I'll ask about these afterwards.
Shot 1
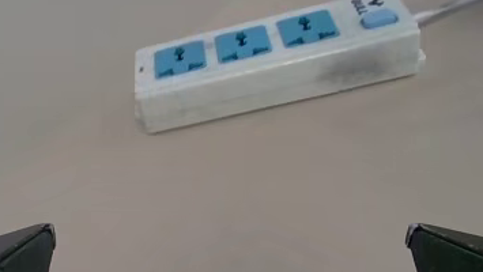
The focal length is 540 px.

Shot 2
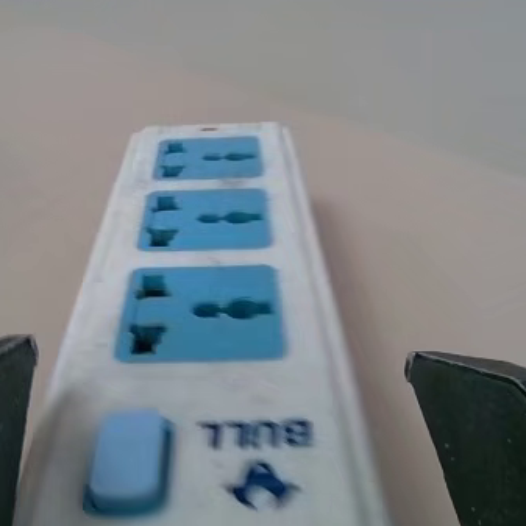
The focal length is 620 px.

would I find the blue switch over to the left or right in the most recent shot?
Left
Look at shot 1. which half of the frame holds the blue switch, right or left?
Right
